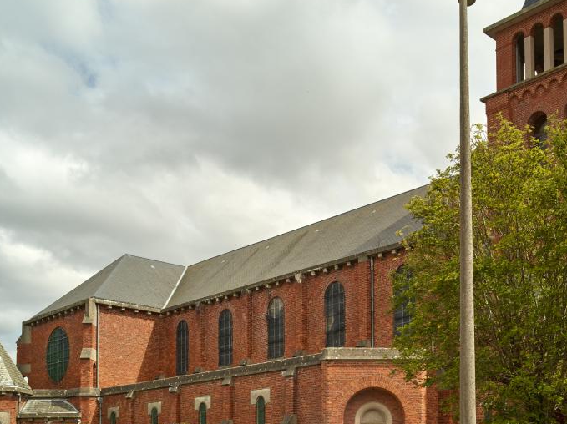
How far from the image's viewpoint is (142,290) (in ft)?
191

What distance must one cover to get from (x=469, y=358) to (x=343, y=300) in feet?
98.2

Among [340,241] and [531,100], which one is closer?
[531,100]

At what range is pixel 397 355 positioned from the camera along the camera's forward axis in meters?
34.0

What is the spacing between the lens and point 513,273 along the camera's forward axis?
21441mm

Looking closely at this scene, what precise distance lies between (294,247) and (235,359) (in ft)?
22.8

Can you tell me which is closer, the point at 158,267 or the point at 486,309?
the point at 486,309

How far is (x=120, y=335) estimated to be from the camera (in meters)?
55.7

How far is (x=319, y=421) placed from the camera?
34.5m

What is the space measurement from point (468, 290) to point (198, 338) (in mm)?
41556

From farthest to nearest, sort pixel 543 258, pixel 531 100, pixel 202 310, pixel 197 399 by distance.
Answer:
pixel 202 310 > pixel 197 399 > pixel 531 100 > pixel 543 258

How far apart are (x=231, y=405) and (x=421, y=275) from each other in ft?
68.7

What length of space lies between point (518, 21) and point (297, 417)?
19.7 meters

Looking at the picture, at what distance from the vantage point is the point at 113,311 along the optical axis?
55.7m

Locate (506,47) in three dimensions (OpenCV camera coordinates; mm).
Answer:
(10118, -7454, 39370)

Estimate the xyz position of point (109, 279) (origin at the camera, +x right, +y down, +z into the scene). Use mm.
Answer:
(-10938, 4234, 57631)

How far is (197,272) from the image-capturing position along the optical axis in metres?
60.3

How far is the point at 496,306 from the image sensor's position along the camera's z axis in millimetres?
21895

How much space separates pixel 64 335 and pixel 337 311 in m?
22.0

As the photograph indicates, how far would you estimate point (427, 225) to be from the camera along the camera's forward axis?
78.5 feet

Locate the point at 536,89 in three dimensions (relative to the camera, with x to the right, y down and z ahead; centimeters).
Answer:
(1069, -517, 3661)

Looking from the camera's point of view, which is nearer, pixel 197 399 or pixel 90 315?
pixel 197 399

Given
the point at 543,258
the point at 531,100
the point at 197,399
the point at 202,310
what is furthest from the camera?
the point at 202,310
